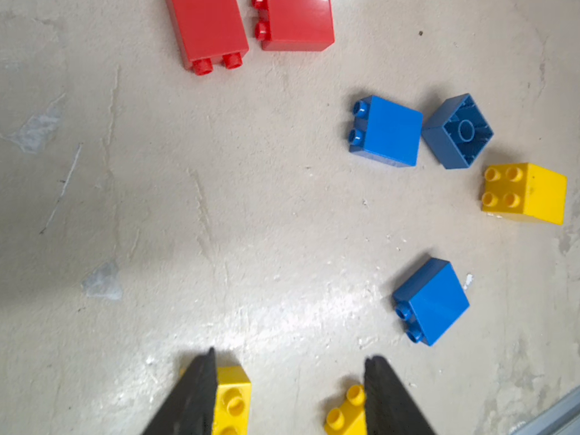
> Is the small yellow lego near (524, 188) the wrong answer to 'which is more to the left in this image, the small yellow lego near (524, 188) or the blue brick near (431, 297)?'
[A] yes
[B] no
[A] yes
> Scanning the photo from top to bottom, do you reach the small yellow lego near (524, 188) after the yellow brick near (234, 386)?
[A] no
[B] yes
[A] no
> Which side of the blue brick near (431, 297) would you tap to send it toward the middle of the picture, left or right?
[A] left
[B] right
[B] right
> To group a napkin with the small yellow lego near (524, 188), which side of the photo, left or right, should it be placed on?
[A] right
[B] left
[A] right
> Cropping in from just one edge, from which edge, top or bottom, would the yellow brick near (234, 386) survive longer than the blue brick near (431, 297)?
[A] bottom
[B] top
[B] top
